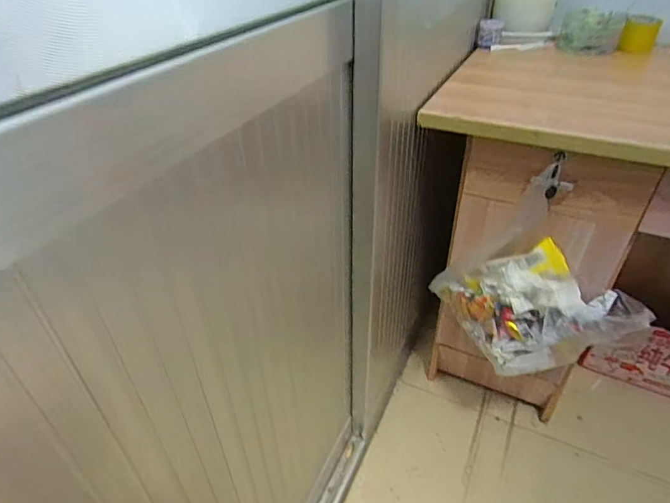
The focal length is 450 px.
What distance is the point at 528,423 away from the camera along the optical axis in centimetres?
106.9

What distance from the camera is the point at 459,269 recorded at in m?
0.881

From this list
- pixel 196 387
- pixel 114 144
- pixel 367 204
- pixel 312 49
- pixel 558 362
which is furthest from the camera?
pixel 558 362

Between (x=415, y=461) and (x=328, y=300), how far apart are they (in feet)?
1.583

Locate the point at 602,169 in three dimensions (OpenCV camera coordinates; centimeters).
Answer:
(40.4, -12.3, 67.7)

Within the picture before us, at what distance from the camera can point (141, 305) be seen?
32.4 centimetres

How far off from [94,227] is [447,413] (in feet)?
3.311

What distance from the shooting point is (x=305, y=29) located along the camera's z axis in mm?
416

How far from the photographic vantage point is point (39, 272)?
248 millimetres

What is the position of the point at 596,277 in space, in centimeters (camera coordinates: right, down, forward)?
(44.8, 4.5, 76.5)

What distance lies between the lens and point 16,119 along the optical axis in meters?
0.218

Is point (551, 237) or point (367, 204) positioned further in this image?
point (551, 237)

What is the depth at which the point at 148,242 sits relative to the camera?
31.2 centimetres

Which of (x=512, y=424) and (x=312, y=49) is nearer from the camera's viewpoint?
(x=312, y=49)

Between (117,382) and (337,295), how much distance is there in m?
0.467

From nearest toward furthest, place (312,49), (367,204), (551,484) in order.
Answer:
1. (312,49)
2. (367,204)
3. (551,484)

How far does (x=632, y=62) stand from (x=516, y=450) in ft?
2.863

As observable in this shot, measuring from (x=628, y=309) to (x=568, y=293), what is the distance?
9.5 cm

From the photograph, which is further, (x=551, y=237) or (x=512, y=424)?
(x=512, y=424)

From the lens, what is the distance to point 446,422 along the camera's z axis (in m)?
1.073

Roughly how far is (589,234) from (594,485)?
612mm

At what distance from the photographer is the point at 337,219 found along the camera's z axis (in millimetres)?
646

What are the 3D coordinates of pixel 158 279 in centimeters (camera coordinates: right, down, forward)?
(-13.2, 2.1, 33.1)
